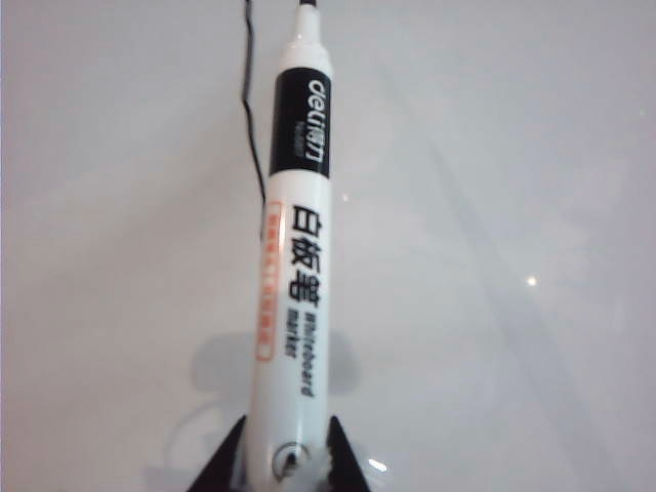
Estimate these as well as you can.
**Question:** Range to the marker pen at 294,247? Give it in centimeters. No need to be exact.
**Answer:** The depth of the marker pen at 294,247 is 10 centimeters.

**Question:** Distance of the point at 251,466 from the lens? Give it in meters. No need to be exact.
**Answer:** The z-distance from the camera to the point at 251,466 is 0.08 meters.

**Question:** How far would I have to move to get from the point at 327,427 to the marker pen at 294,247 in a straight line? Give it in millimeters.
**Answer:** The actual distance between the point at 327,427 and the marker pen at 294,247 is close to 36 millimeters.

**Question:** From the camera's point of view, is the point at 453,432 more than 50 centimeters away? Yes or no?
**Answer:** no

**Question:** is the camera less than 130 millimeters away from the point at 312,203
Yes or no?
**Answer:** yes

